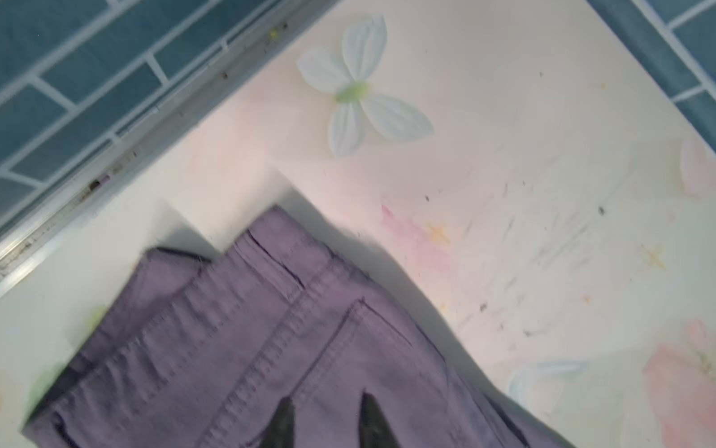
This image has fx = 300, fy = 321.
camera to point x=419, y=180 distance pls Answer: 249 millimeters
How far does the camera sit from point x=371, y=305? Answer: 221 millimeters
Looking at this photo, would you say point x=508, y=0 is nearer to the camera than point x=117, y=153? Reply YES or NO. Answer: NO
How far is it from point x=201, y=388 over to point x=117, y=153? Answer: 200 millimeters
